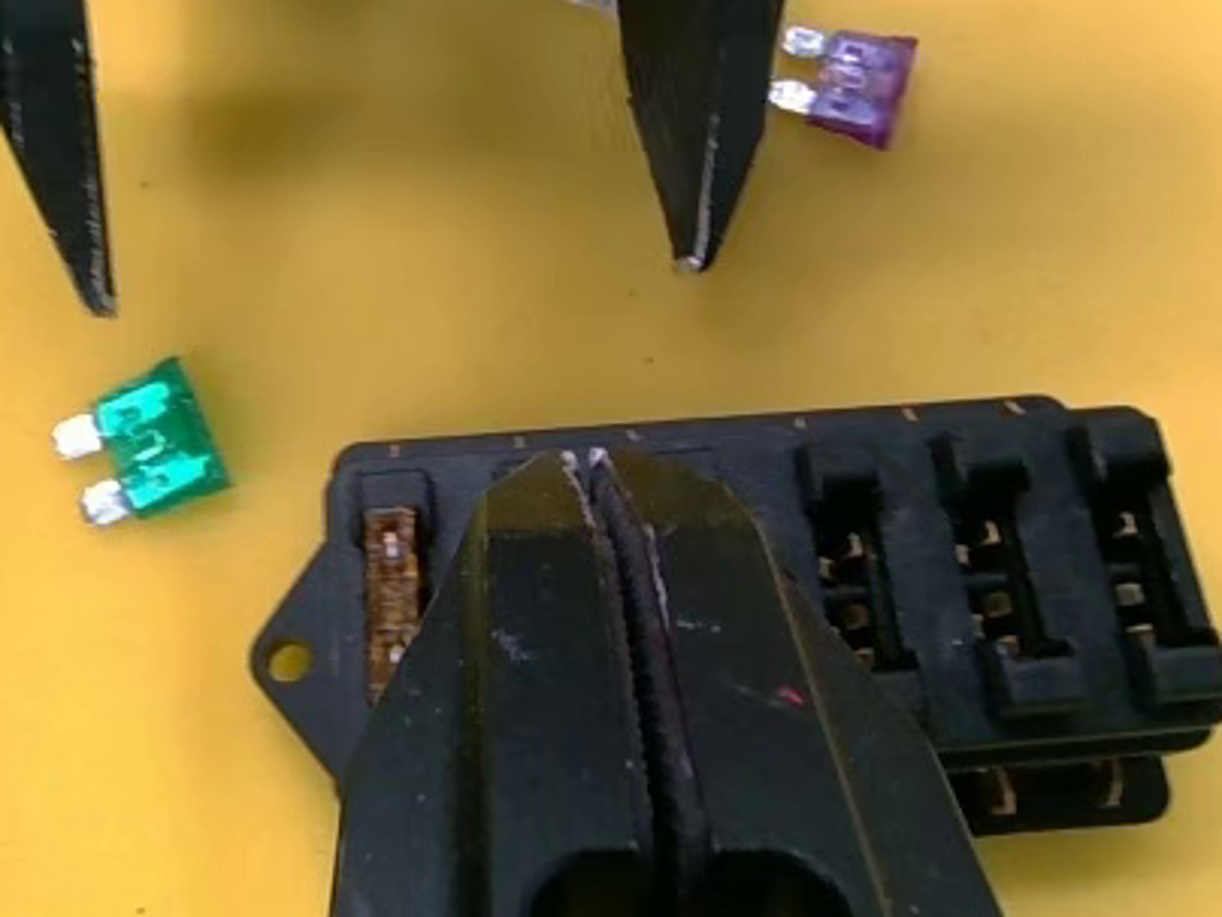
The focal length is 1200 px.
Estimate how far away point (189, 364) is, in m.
0.15
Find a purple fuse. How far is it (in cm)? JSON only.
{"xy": [857, 92], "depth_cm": 17.1}
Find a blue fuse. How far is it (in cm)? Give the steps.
Position in the image: (152, 425)
Endpoints: (112, 393), (163, 510)
Size in the image = sqrt((163 - 112)^2 + (510 - 393)^2) = 128 px
True size: about 1.6 cm
Distance from the camera = focal length * true size / size in the image = 1200 * 1.6 / 128 = 15.0 cm
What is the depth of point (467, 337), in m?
0.15
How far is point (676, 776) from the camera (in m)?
0.06
